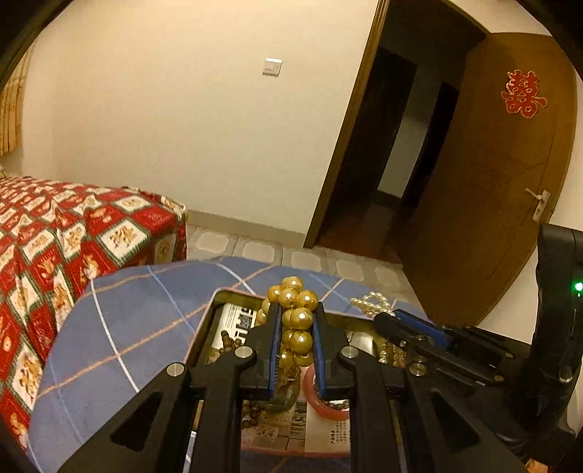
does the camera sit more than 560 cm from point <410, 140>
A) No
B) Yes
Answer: A)
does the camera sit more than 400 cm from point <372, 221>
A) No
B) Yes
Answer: A)
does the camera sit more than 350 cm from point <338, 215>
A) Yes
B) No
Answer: B)
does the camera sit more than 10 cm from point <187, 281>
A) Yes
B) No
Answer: A)
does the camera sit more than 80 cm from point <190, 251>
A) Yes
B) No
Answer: A)
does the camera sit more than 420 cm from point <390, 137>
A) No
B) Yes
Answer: A)
